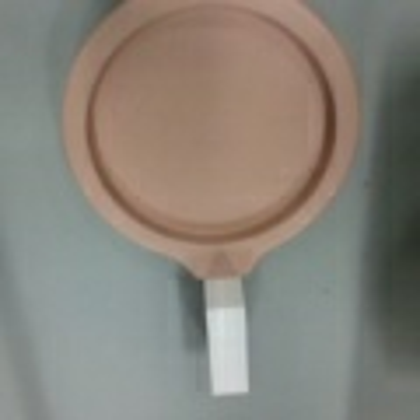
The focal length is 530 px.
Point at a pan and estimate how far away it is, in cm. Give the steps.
Pixel: (211, 127)
Edges: (89, 197), (330, 197)
Apparent span = 330 - 89 = 241 px
True span ≈ 11.6 cm
Depth = focal length × true span / apparent span = 530 × 11.6 / 241 = 25.5 cm
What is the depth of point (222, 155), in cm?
25.9
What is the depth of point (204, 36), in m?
0.233
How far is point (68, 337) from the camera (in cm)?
30.9
